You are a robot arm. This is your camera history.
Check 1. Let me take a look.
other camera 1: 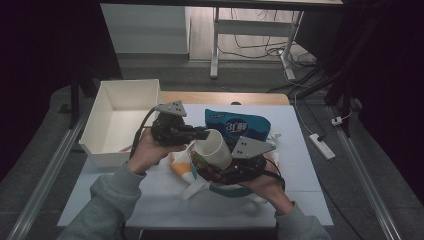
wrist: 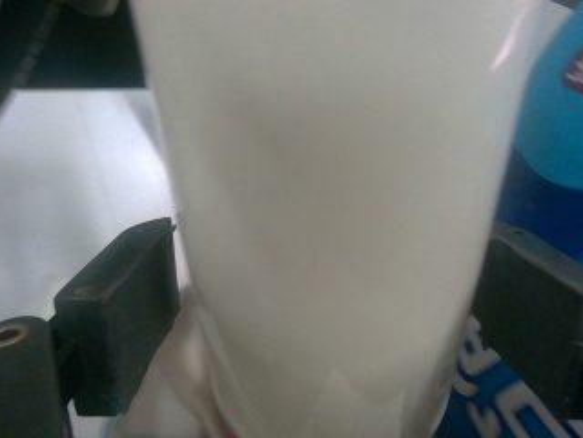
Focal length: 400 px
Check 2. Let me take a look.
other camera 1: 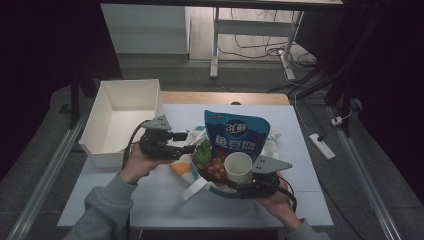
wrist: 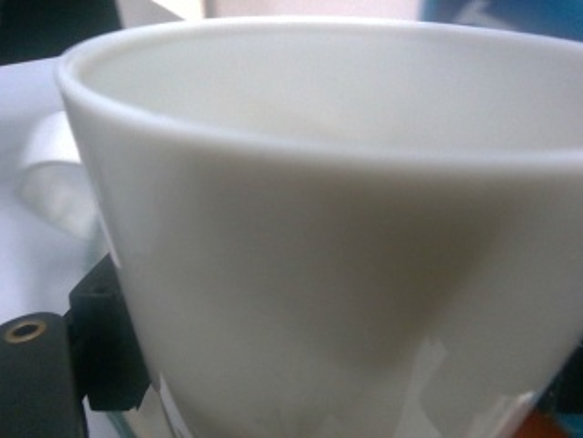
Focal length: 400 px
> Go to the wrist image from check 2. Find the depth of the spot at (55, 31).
45.0cm, roughly.
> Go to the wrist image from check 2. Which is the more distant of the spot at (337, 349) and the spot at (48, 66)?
The spot at (48, 66) is further.
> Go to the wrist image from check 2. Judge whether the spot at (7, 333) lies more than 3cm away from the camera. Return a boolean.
True
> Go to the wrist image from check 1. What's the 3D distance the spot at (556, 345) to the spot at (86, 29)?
They're about 51.3cm apart.
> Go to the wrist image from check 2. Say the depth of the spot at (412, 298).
It's 5.5cm away.
